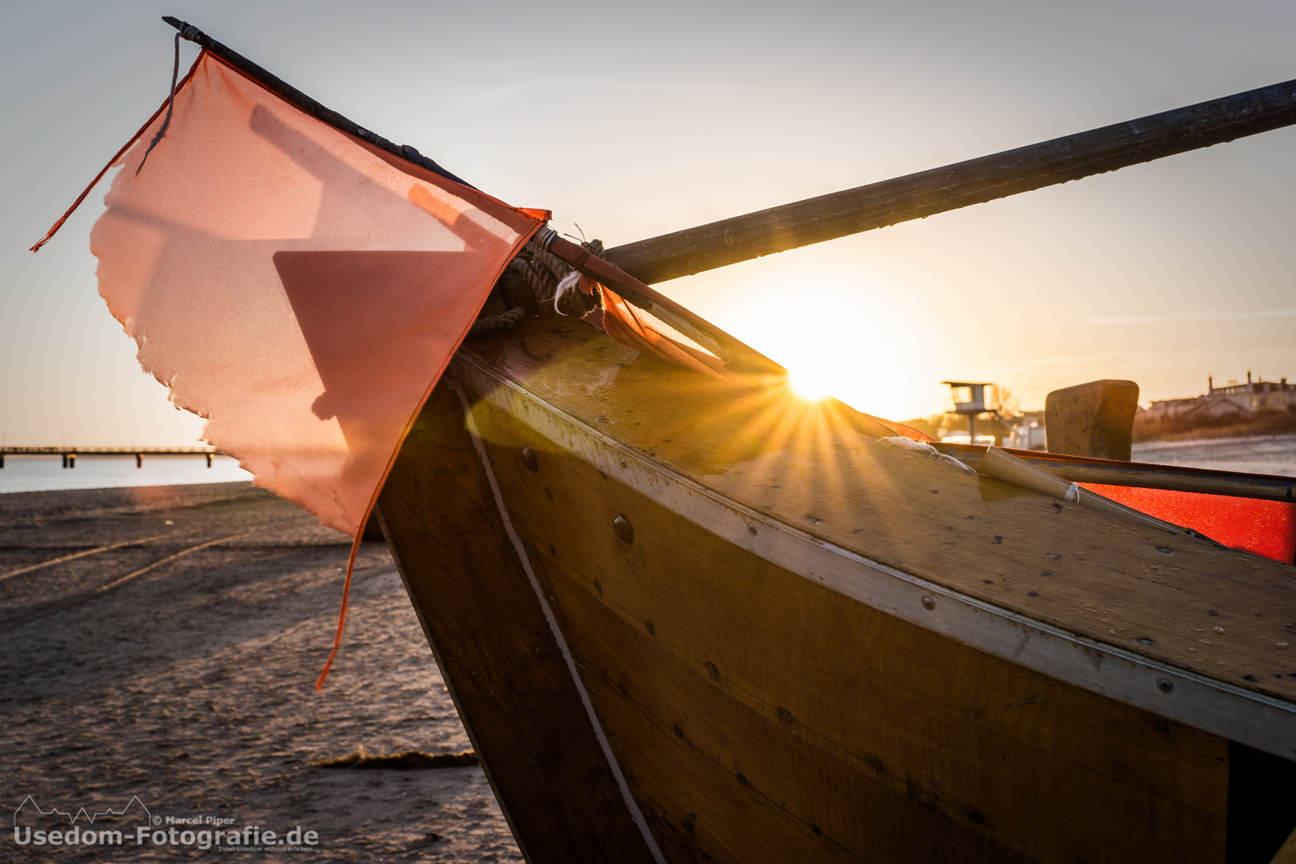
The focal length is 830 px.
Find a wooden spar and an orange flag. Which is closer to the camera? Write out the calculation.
Wooden spar: pixel (303, 98), depth ≈ 104.9 cm
Orange flag: pixel (293, 286), depth ≈ 94.6 cm
Comparison: 94.6 < 104.9
Closer to the camera: orange flag
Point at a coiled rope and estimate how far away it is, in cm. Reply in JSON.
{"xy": [535, 289], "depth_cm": 105.0}
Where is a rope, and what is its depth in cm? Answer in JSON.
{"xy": [167, 102], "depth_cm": 114.8}
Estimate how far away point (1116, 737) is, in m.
0.561
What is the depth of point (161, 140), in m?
1.137
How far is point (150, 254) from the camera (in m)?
1.070
